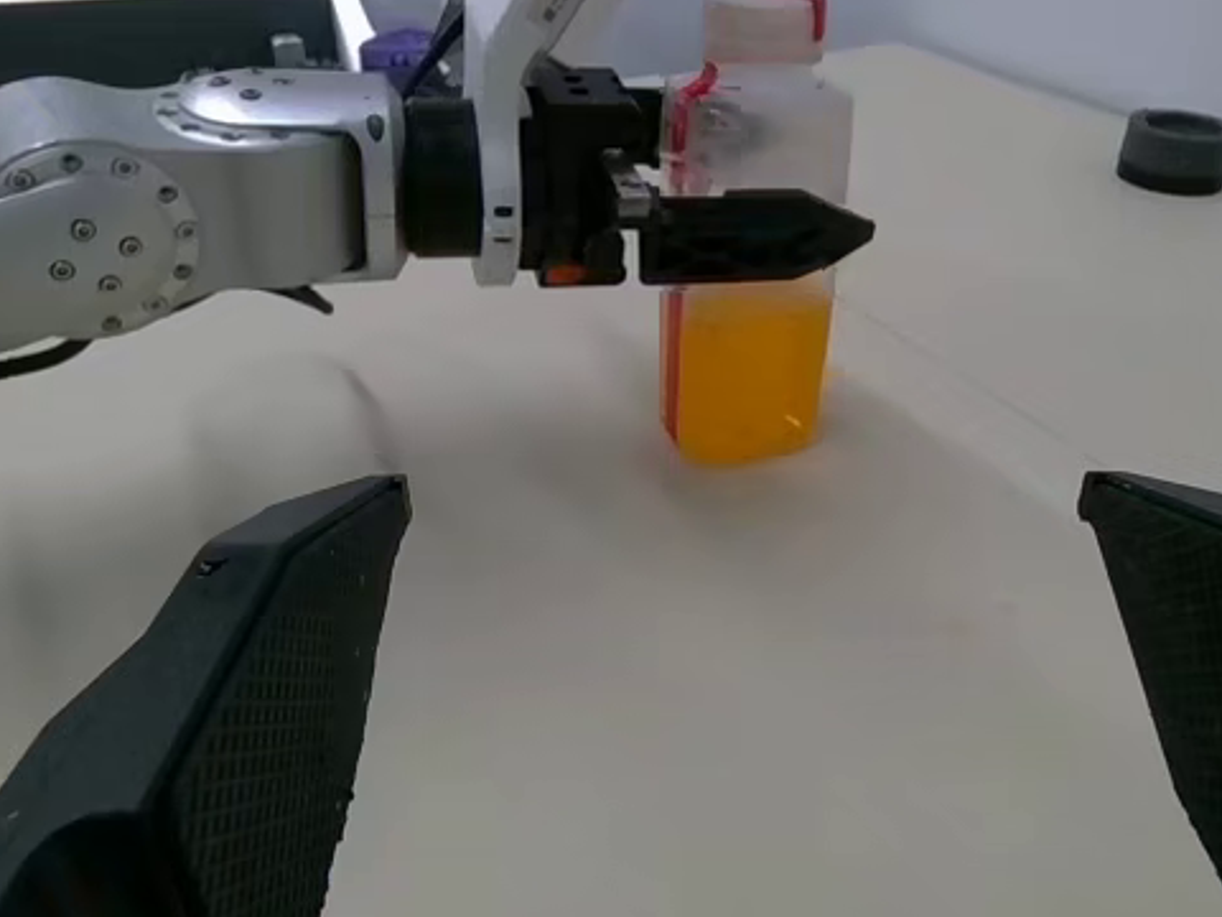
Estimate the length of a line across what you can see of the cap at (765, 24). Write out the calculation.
Real span ≈ 3.6 cm
Edges: (703, 24), (826, 24)
Apparent span = 826 − 703 = 123 px
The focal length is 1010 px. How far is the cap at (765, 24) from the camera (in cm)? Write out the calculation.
Distance from the camera = focal length × real span ÷ apparent span = 1010 × 3.6 ÷ 123 = 29.6 cm
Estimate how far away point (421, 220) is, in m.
0.30
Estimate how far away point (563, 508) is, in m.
0.34
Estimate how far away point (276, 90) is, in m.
0.28
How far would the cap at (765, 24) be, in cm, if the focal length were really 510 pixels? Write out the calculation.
Distance from the camera = focal length × real span ÷ apparent span = 510 × 3.6 ÷ 123 = 14.9 cm
